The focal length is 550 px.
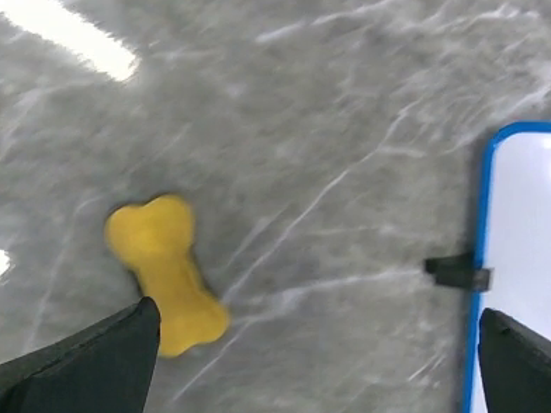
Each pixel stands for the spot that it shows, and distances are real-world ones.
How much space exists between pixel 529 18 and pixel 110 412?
12.00 inches

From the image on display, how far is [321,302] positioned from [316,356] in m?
0.032

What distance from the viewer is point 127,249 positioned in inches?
9.70

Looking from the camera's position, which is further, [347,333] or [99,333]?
[347,333]

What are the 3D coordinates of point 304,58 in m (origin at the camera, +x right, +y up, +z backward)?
(0.015, 0.072, -0.276)

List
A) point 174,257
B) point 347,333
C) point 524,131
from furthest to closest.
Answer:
point 347,333 → point 524,131 → point 174,257

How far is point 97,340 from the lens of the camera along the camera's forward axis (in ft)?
0.381

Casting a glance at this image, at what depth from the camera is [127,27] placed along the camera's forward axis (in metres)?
0.251

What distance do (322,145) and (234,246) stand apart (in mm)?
68

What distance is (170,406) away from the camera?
283mm

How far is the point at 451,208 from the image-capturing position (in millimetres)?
315

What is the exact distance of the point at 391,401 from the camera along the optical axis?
0.324 meters

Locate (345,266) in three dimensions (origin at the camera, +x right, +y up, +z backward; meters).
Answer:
(0.039, -0.033, -0.300)

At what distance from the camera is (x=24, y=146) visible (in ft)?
0.808

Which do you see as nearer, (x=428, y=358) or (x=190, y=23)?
(x=190, y=23)

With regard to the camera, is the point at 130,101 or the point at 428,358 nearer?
the point at 130,101

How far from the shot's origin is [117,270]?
265 mm

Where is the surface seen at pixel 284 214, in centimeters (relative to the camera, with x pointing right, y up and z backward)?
(0.5, -0.4, -28.5)

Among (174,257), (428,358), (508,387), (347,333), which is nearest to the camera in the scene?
(508,387)

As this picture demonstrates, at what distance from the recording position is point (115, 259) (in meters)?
0.264

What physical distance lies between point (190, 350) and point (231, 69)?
0.140 m

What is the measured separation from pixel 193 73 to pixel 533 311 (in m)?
0.219

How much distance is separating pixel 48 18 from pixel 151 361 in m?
0.162
